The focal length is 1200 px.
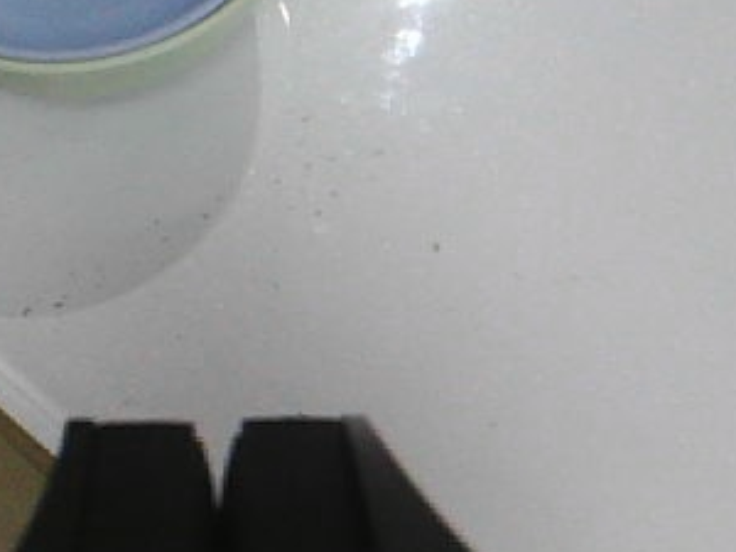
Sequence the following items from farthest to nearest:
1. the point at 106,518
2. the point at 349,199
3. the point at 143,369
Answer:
the point at 349,199, the point at 143,369, the point at 106,518

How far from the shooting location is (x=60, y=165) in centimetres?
34.0

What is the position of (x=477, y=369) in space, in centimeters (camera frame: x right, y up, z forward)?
(2.9, -2.5, 33.7)

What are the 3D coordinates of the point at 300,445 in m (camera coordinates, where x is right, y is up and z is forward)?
(-0.006, -0.015, 0.110)

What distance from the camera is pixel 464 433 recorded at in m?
0.331

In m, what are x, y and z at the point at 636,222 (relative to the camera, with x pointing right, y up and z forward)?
(0.075, 0.016, 0.355)

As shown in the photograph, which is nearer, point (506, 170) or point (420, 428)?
point (420, 428)

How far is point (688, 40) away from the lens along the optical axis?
0.376 meters

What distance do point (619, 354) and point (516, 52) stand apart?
9.4 cm

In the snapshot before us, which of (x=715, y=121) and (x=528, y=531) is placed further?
(x=715, y=121)

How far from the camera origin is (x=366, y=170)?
351 mm

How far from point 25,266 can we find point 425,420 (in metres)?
0.117

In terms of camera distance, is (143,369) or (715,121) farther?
(715,121)

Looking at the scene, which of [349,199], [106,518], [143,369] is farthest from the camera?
[349,199]

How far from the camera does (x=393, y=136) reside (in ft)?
1.164

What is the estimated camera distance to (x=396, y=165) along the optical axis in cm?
35.2

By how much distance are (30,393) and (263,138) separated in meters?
0.099

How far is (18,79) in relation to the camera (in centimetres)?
29.6

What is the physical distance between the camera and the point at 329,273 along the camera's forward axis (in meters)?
0.340

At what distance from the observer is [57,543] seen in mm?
91

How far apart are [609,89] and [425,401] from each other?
11.0cm

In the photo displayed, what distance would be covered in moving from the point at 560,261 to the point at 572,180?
2.5 centimetres

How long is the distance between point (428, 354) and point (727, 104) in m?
0.118
